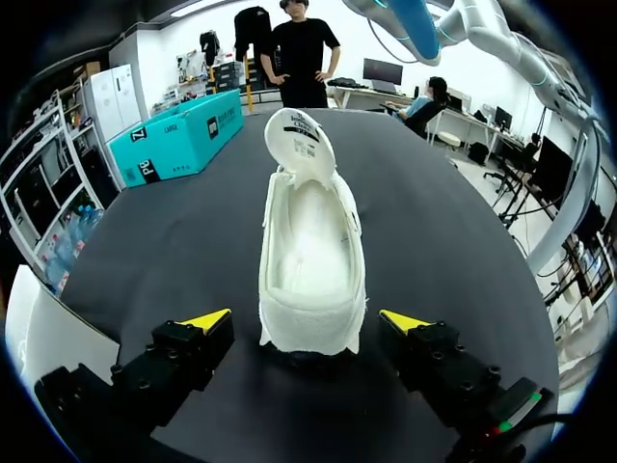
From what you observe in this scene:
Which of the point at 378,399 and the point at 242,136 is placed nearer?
the point at 378,399

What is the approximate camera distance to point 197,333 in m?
0.07

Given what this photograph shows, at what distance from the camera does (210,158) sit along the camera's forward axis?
0.46 m

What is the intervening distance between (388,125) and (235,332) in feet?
2.73

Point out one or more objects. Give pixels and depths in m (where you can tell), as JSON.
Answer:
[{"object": "white shoe", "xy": [310, 261]}, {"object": "tongue", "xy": [300, 146], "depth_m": 0.158}, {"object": "black table", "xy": [174, 241], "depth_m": 0.271}, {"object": "teal shoebox", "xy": [184, 134], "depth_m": 0.340}]

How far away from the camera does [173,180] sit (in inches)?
16.09

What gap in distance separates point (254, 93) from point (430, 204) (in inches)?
107.73

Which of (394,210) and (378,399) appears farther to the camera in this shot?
(394,210)

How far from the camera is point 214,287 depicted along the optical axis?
0.22 meters

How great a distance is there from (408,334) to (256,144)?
57.3 cm

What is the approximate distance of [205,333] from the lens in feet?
0.23

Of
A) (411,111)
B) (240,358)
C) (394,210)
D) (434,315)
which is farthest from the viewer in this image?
(411,111)

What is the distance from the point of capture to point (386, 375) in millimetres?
149

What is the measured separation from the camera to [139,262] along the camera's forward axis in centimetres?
24.0

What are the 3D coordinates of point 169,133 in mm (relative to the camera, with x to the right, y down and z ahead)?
(-302, -226, 330)

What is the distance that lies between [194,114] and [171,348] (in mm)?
473

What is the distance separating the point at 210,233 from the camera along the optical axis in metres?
0.28

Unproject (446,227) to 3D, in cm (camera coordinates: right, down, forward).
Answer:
(23.5, -1.6, 28.3)
